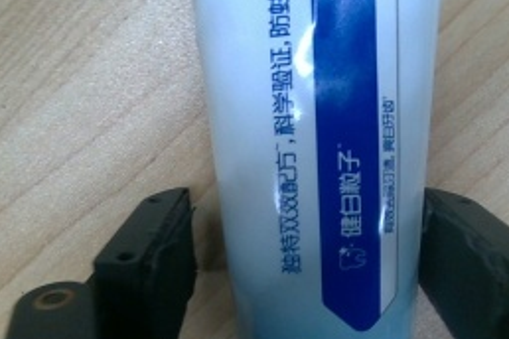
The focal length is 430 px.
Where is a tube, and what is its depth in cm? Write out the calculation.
Pixel: (314, 168)
Edge pixels: (223, 226), (421, 226)
Apparent size = 421 − 223 = 198 px
Actual size ≈ 3.6 cm
Depth = focal length × actual size ÷ apparent size = 430 × 3.6 ÷ 198 = 7.8 cm
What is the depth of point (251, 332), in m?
0.079
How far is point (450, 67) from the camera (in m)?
0.098
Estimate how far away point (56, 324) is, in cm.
6.3
